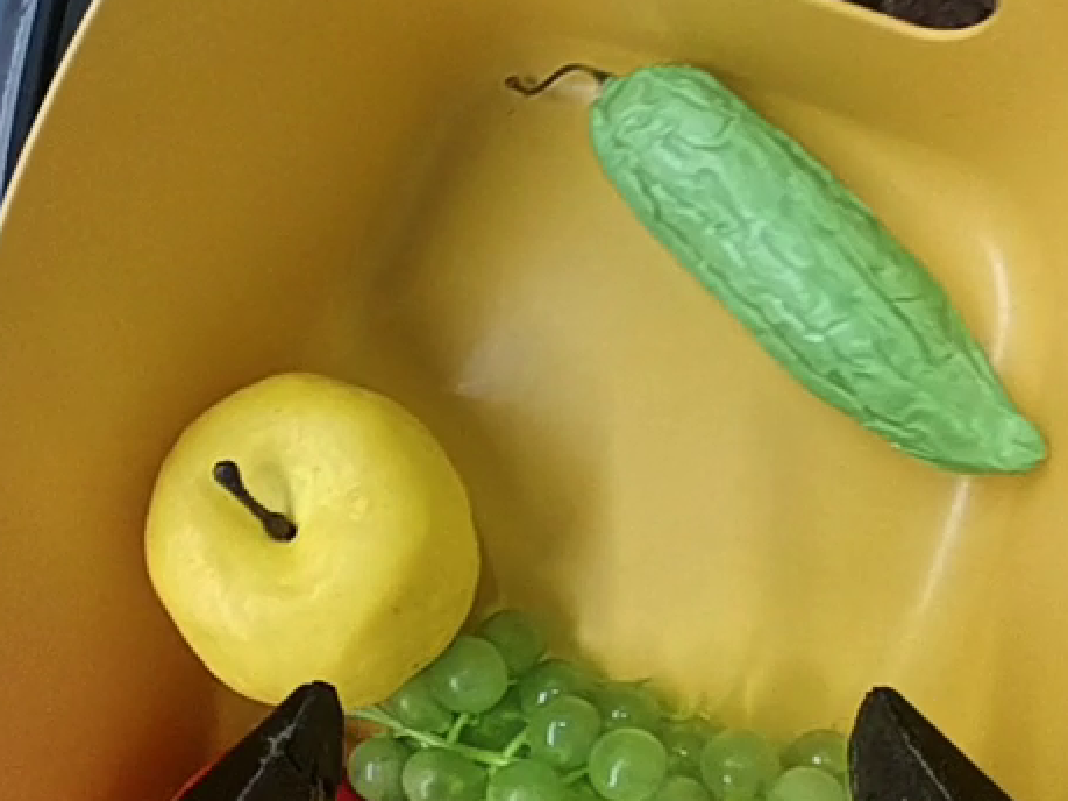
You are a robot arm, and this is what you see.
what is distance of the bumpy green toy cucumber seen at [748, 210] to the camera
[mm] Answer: That's 168 mm.
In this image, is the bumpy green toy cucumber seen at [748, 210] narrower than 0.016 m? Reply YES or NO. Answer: NO
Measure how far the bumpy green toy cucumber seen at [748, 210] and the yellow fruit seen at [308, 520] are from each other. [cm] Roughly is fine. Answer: About 11 cm apart.
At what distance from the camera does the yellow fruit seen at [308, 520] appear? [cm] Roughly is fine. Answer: 15 cm from the camera.
